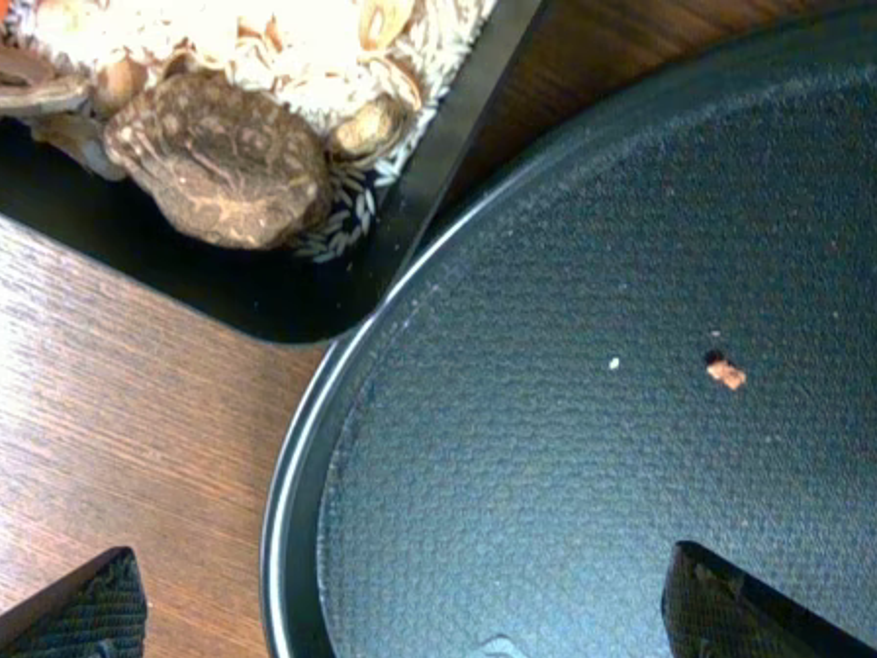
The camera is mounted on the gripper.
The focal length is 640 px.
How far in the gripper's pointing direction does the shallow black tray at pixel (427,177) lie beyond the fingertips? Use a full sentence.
The approach-axis offset between the TCP and the shallow black tray at pixel (427,177) is 3.6 inches.

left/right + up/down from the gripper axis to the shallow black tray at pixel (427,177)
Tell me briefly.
Move the gripper 0.3 inches right and 1.7 inches up.

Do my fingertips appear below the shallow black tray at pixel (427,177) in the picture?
Yes.

